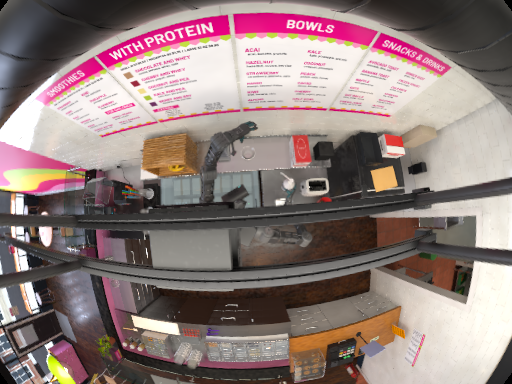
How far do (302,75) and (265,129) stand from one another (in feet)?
2.25

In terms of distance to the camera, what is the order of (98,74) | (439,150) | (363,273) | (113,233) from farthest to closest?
1. (363,273)
2. (113,233)
3. (439,150)
4. (98,74)

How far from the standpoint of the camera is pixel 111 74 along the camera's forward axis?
0.58 metres

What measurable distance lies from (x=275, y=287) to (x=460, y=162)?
9.731ft

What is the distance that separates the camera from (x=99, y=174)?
1966mm

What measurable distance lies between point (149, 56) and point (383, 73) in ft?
3.72

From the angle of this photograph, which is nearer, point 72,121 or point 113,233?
point 72,121

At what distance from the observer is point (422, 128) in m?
1.21

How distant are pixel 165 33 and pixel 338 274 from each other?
947 millimetres

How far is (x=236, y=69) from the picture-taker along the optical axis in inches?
29.73

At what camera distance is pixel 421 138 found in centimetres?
130.7

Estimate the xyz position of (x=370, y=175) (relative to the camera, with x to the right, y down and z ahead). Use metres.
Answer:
(1.028, -0.148, 1.479)

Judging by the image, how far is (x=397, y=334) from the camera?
1.60 m

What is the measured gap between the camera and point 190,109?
1055 mm

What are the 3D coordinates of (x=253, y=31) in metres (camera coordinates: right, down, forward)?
(-0.009, -0.602, 0.529)

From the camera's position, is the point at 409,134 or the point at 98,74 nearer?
the point at 98,74

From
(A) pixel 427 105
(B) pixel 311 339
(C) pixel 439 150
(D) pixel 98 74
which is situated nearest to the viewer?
(D) pixel 98 74

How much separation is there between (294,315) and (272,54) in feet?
9.79

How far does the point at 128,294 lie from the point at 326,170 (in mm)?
2965

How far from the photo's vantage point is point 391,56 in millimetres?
565

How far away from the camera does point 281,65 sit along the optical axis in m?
0.74

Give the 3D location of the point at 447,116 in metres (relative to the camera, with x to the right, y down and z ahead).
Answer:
(1.713, -0.675, 0.962)

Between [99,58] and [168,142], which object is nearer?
[99,58]
